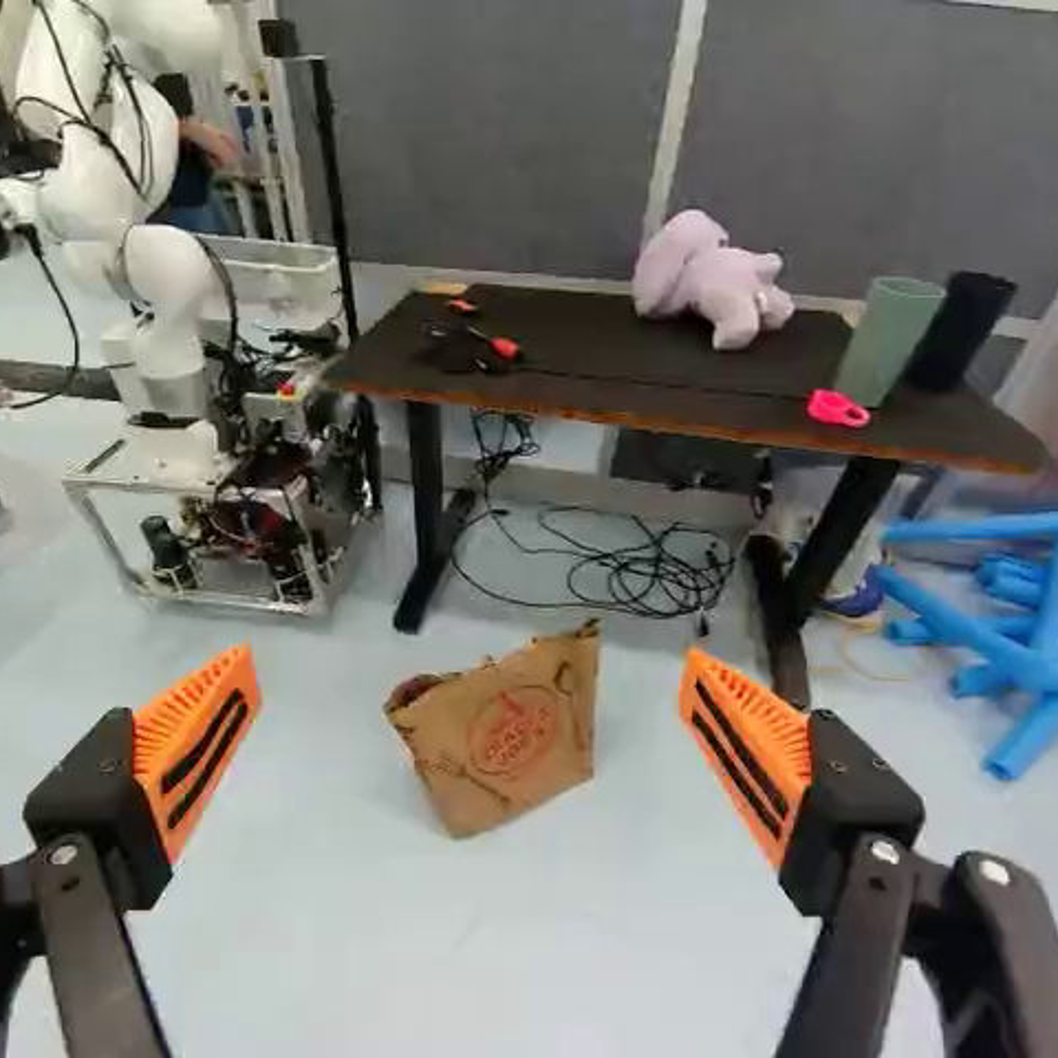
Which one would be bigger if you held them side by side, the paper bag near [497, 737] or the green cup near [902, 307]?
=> paper bag
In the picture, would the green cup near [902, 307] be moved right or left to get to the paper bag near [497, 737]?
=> left
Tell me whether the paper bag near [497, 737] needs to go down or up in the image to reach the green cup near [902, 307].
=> up
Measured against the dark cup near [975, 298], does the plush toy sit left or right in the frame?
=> left
